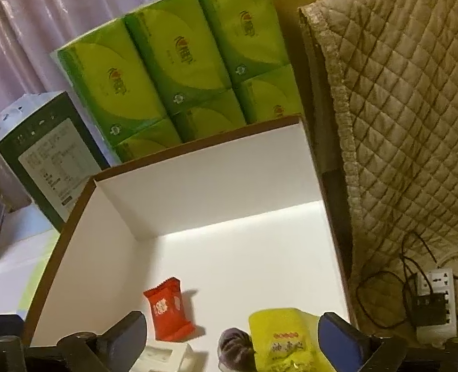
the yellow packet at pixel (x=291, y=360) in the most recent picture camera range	22.9 centimetres
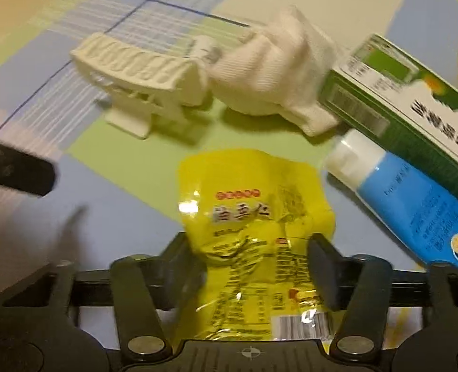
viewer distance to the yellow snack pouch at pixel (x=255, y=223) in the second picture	14.5 centimetres
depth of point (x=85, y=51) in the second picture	19.8 centimetres
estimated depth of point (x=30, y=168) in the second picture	14.1 centimetres
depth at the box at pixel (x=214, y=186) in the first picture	39.5 centimetres
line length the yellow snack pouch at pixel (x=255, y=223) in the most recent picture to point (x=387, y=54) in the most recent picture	13.1 centimetres
